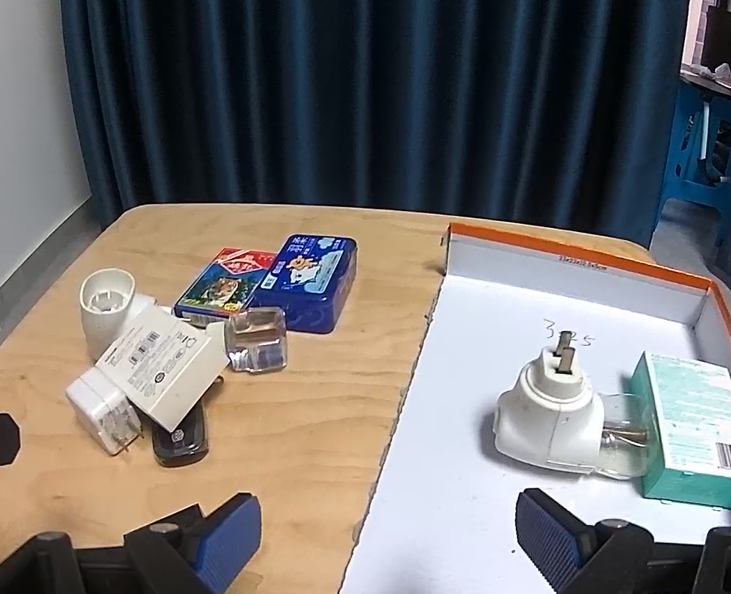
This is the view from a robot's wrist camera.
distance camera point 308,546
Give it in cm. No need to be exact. 23 centimeters
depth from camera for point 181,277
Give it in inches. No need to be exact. 17 inches
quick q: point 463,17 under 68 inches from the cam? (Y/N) Y
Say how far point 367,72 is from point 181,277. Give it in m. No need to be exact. 0.74 meters
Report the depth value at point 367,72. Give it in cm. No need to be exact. 100 centimeters
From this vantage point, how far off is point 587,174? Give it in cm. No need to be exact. 104 centimeters
